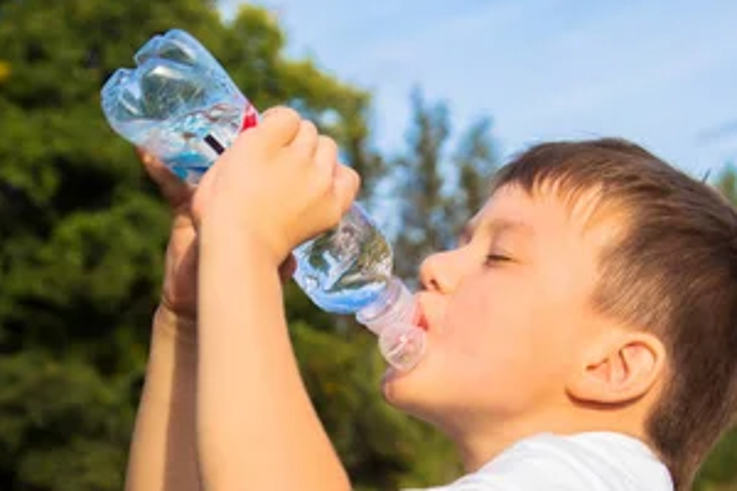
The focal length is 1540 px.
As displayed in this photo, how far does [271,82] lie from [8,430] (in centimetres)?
520

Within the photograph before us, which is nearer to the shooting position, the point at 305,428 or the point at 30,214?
the point at 305,428

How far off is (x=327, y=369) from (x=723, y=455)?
6.67 meters

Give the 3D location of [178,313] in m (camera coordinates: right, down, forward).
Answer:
(-0.28, 0.10, 2.27)

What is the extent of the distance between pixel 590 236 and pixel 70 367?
1454 centimetres

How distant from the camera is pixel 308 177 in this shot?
1.76 meters

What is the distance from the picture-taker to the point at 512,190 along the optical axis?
2165mm

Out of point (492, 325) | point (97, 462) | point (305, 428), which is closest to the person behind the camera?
point (305, 428)

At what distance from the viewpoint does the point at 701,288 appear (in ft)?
6.86

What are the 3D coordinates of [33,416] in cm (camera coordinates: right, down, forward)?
(-339, 173, 1566)

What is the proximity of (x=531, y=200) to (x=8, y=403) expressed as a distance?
1423cm

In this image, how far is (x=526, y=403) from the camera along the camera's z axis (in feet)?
6.60

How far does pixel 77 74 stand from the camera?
54.3 feet

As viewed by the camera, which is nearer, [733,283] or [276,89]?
[733,283]

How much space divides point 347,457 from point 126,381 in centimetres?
292

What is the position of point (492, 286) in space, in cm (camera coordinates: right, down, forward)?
(16, 5, 204)

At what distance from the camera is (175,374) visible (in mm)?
2281

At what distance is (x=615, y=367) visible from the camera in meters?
2.03

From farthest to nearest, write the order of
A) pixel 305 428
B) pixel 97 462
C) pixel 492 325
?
pixel 97 462, pixel 492 325, pixel 305 428

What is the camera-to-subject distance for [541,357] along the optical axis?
2.01m

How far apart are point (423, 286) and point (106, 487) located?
14.6 meters

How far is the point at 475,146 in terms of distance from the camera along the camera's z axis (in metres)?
28.5

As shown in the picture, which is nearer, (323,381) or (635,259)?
(635,259)
